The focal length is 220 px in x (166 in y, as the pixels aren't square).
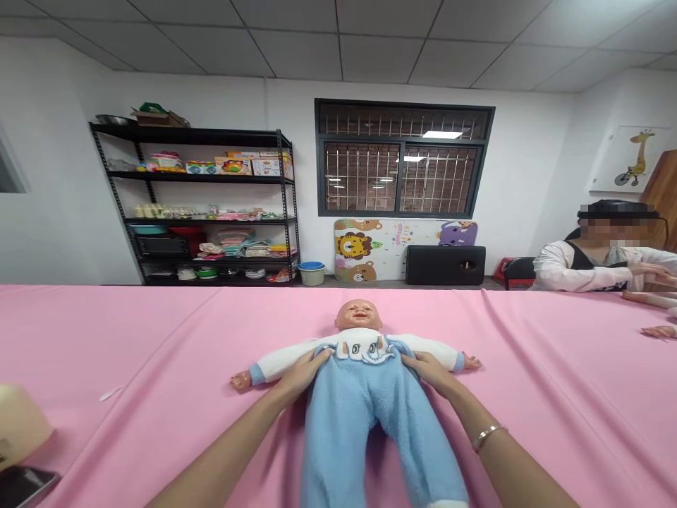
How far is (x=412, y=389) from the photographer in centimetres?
33.2

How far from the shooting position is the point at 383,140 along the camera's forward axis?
2269mm

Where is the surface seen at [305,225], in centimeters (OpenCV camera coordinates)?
(-34.0, -40.3, 244.8)

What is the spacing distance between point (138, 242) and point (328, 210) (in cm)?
206.4

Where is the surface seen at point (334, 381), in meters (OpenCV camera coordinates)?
(-0.004, 0.261, 0.350)

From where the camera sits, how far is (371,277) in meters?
2.497

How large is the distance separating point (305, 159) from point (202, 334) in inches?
86.23

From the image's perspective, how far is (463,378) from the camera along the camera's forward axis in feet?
1.419

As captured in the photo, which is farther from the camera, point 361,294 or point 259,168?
point 259,168

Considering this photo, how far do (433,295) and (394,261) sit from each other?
5.255 ft

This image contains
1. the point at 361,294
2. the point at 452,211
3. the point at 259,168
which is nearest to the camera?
the point at 361,294

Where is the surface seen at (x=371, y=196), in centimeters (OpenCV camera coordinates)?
(42.0, -96.0, 277.7)

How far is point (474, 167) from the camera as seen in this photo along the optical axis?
223.9 cm

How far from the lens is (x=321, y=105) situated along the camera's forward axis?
2012mm

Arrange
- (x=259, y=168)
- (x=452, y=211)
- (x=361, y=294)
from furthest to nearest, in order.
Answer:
(x=452, y=211)
(x=259, y=168)
(x=361, y=294)

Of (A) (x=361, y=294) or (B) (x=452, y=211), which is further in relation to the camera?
(B) (x=452, y=211)

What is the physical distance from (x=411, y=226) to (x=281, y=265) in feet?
4.897

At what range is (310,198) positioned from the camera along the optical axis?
2.347 metres

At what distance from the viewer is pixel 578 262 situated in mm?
945

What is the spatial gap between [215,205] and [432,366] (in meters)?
2.733

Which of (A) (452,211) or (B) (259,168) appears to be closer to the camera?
(B) (259,168)

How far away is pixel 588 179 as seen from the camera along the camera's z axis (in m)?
1.942

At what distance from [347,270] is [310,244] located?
0.550 metres
